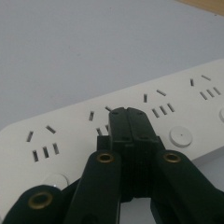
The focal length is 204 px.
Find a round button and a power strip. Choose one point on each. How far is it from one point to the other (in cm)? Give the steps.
Round button: at (180, 136), depth ≈ 13.1 cm
Power strip: at (60, 140), depth ≈ 12.8 cm
Offset in the image plane ≈ 7.7 cm
Depth offset = 13.1 − 12.8 = 0.3 cm
Total distance = √(offset in the image plane² + depth offset²) = √(7.7² + 0.3²) = 7.7 cm
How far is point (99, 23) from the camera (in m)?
0.24
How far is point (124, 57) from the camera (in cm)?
21.5
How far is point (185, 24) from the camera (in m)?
0.25
